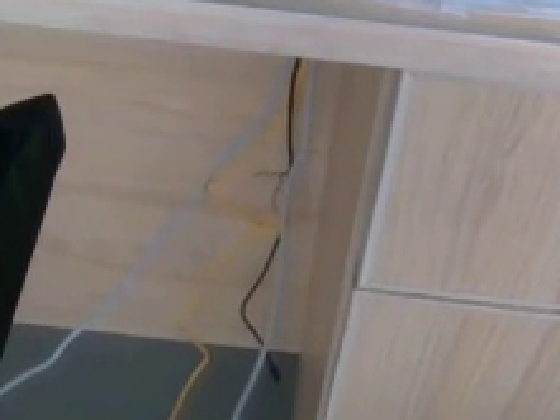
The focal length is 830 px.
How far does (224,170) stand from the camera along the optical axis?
985 millimetres

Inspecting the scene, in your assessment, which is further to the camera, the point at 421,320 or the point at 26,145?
the point at 421,320

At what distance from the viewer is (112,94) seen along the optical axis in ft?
3.006

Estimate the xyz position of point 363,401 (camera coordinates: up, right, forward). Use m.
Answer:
(-0.102, 0.045, 0.445)

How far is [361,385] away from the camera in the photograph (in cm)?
43.4

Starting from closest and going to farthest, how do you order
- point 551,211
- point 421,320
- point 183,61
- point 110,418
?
point 551,211 → point 421,320 → point 183,61 → point 110,418

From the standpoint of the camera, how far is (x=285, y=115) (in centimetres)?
90.7

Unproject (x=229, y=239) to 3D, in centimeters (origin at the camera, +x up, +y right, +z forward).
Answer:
(-3.8, -6.4, 107.7)

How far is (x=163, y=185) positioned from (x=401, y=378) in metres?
0.635

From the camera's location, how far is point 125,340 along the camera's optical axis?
1.227 meters

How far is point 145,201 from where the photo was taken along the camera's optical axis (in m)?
1.039

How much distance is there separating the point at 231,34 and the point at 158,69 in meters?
0.633

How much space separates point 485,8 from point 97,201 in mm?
833

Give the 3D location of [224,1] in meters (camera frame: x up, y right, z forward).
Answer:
(0.068, -0.018, 0.267)

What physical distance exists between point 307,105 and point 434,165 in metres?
0.594

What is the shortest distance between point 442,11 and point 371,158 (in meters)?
0.073

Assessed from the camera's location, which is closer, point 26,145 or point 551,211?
point 26,145

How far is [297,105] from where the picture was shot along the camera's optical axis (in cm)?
88.6

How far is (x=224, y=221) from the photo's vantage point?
1052 mm

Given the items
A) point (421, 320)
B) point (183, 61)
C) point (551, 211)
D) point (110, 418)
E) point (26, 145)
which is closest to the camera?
point (26, 145)

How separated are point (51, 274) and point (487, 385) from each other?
84.3 centimetres

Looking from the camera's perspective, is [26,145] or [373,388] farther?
[373,388]

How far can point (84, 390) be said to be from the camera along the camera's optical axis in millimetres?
1185
